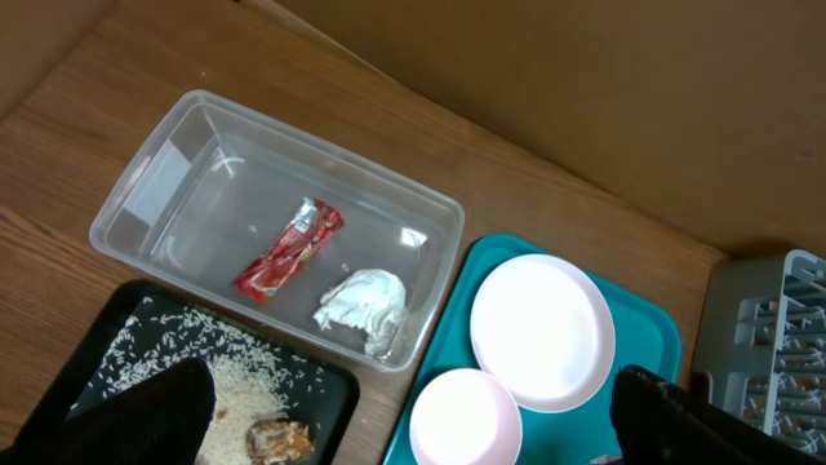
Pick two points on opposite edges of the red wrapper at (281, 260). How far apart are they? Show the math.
Actual size ≈ 13.2 cm
Opposite edges: (251, 296), (329, 205)
Size in the image = sqrt((329 - 251)^2 + (296 - 205)^2) = 120 px
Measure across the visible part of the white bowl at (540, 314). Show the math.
Actual size ≈ 18.8 cm
Opposite edges: (488, 277), (600, 386)
Size in the image = sqrt((600 - 488)^2 + (386 - 277)^2) = 156 px
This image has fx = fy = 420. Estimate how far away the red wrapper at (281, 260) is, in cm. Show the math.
Depth = focal length * actual size / size in the image = 420 * 13.2 / 120 = 46.2 cm
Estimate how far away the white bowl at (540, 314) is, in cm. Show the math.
Depth = focal length * actual size / size in the image = 420 * 18.8 / 156 = 50.6 cm
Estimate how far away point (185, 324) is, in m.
0.456
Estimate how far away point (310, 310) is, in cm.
48.0
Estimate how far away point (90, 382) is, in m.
0.426
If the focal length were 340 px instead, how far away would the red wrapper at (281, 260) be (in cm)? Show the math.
Depth = focal length * actual size / size in the image = 340 * 13.2 / 120 = 37.4 cm
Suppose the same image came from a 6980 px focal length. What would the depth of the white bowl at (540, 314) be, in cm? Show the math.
Depth = focal length * actual size / size in the image = 6980 * 18.8 / 156 = 841.2 cm
